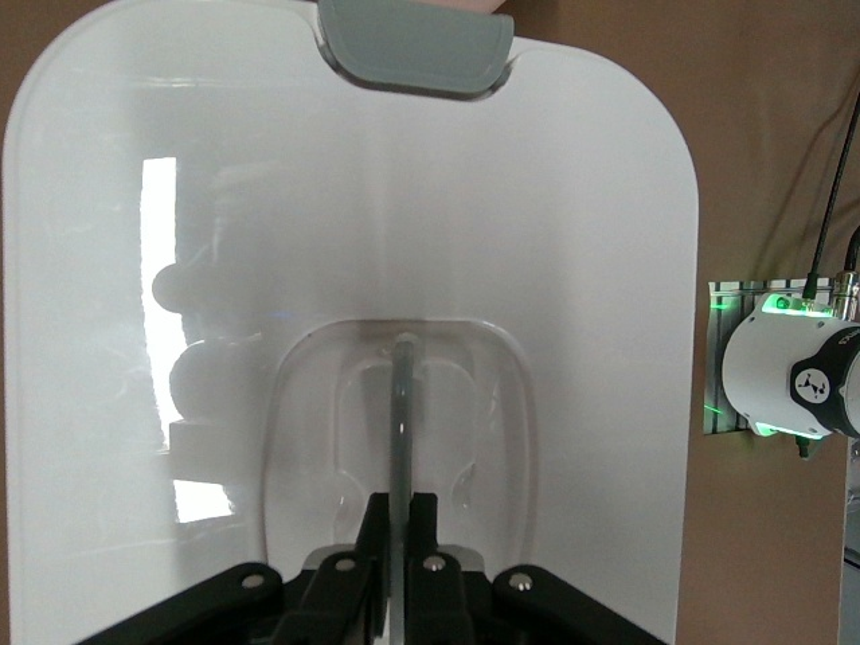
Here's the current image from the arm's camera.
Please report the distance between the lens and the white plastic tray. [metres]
approx. 0.178 m
